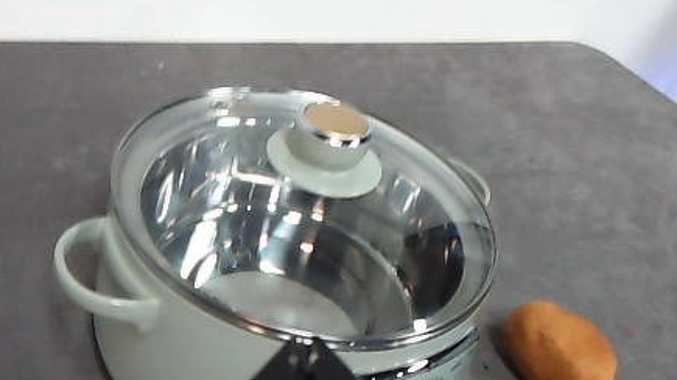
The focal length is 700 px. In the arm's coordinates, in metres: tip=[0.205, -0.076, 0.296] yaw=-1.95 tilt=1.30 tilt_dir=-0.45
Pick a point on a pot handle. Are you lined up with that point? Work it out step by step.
Pot handle: pixel (86, 232)
Spot straight below the gripper: below the image
Gap right in the image: about -0.088 m
Gap up in the image: about 0.222 m
Image right, in the arm's axes = (cos(yaw), sin(yaw)) = (cos(-1.95), sin(-1.95)) = (-0.370, -0.929)
Image up, in the arm's axes = (-sin(yaw), cos(yaw)) = (0.929, -0.370)
Move = gap right * image right + gap up * image up = -0.088 * (-0.370, -0.929) + 0.222 * (0.929, -0.370) = (0.239, 0.000) m
New position = tip + move = (0.205, -0.076) + (0.239, 0.000) = (0.444, -0.076) m
Distance to move = sqrt(0.239^2 + 0.000^2) = 0.239 m
Lined up (within 0.02 m)? 0.239 >= 0.02, so no
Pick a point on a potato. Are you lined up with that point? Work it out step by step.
Potato: pixel (561, 352)
Spot straight below the gripper: below the image
Gap right in the image: about 0.242 m
Gap up in the image: about 0.262 m
Image right, in the arm's axes = (cos(yaw), sin(yaw)) = (cos(-1.95), sin(-1.95)) = (-0.370, -0.929)
Image up, in the arm's axes = (-sin(yaw), cos(yaw)) = (0.929, -0.370)
Move = gap right * image right + gap up * image up = 0.242 * (-0.370, -0.929) + 0.262 * (0.929, -0.370) = (0.154, -0.322) m
New position = tip + move = (0.205, -0.076) + (0.154, -0.322) = (0.359, -0.398) m
Distance to move = sqrt(0.154^2 + (-0.322)^2) = 0.357 m
Lined up (within 0.02 m)? 0.357 >= 0.02, so no
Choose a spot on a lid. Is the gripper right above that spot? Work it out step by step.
Lid: pixel (349, 251)
Spot straight below the gripper: below the image
Gap right in the image: about 0.086 m
Gap up in the image: about 0.325 m
Image right, in the arm's axes = (cos(yaw), sin(yaw)) = (cos(-1.95), sin(-1.95)) = (-0.370, -0.929)
Image up, in the arm's axes = (-sin(yaw), cos(yaw)) = (0.929, -0.370)
Move = gap right * image right + gap up * image up = 0.086 * (-0.370, -0.929) + 0.325 * (0.929, -0.370) = (0.270, -0.200) m
New position = tip + move = (0.205, -0.076) + (0.270, -0.200) = (0.475, -0.276) m
Distance to move = sqrt(0.270^2 + (-0.200)^2) = 0.336 m
Lined up (within 0.02 m)? 0.336 >= 0.02, so no
